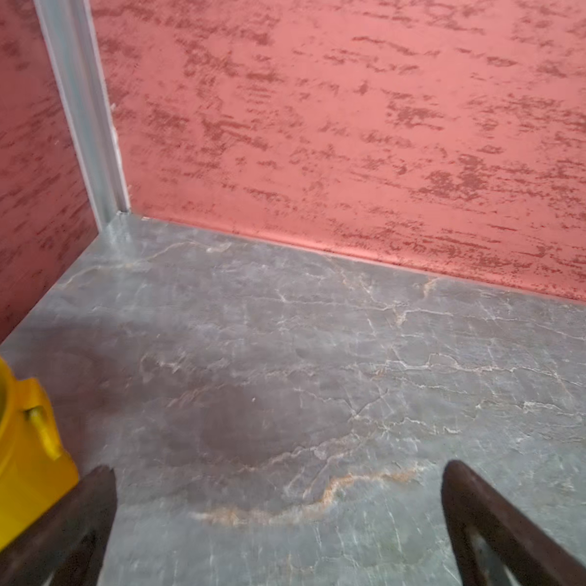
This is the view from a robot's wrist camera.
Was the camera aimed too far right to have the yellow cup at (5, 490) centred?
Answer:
yes
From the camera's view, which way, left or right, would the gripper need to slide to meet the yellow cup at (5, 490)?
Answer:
left
